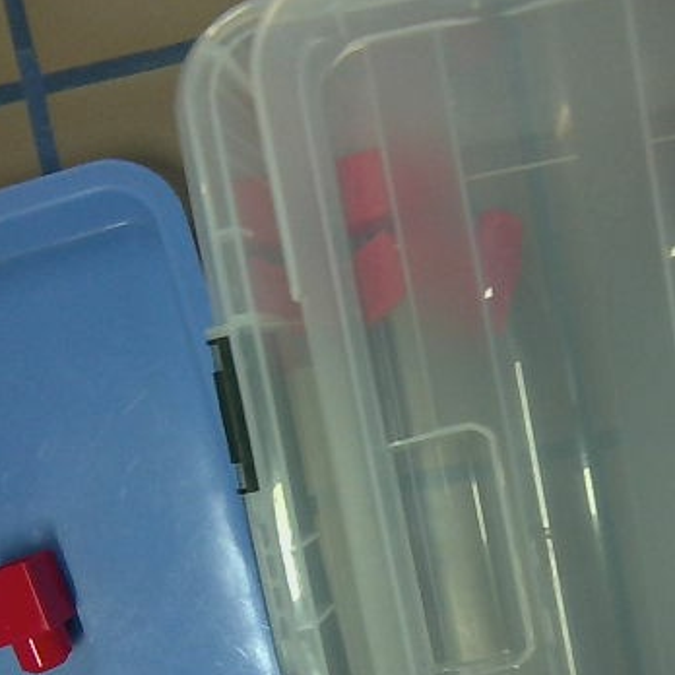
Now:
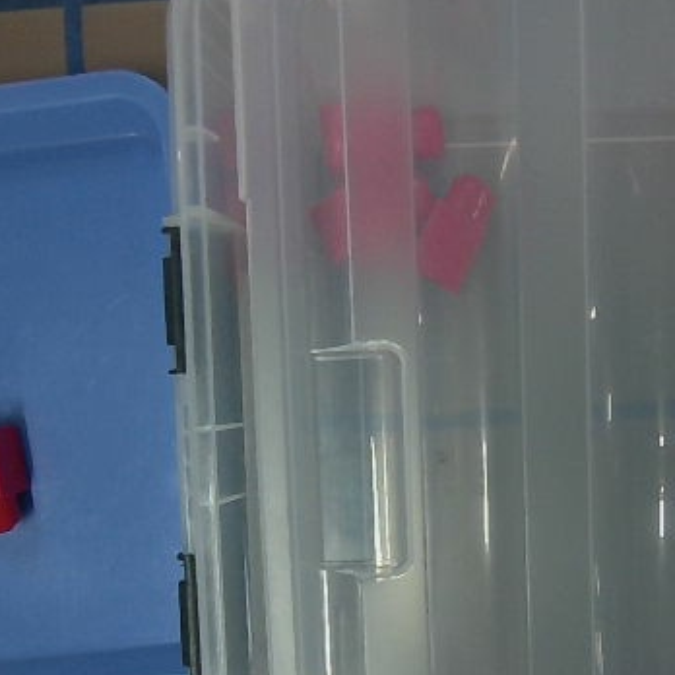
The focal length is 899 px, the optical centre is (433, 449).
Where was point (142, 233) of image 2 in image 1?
[151, 327]
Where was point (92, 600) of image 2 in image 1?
out of view
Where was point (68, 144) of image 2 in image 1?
[56, 248]
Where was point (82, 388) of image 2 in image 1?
[113, 499]
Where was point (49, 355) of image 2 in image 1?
[73, 471]
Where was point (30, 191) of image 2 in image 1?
[23, 303]
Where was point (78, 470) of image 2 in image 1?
[124, 584]
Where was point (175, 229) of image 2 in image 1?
[223, 340]
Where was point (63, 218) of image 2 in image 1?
[63, 325]
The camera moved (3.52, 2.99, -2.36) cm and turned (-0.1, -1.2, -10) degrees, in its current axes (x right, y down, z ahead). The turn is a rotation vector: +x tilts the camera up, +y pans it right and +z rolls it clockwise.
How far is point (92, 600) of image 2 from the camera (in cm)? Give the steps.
Match in image 1: out of view, so can't triangulate
Depth: about 50.8 cm
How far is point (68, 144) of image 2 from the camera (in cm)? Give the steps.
Match in image 1: (56, 248)
Lens distortion: small
Without the rotation = (56, 248) rotated by (0.1, 1.2, 10) degrees = (118, 188)
Shift in x = 118 - 68 = 50 px
Pixels from centre = 118 - 433 = -315 px
Depth = (focal length * move right - pixels from centre * move ahead) / shift = (899 * 3.52 - (-315) * (-2.36)) / 50 = (3164.48 - 743.4) / 50 = 2421.08 / 50 = 48.4 cm
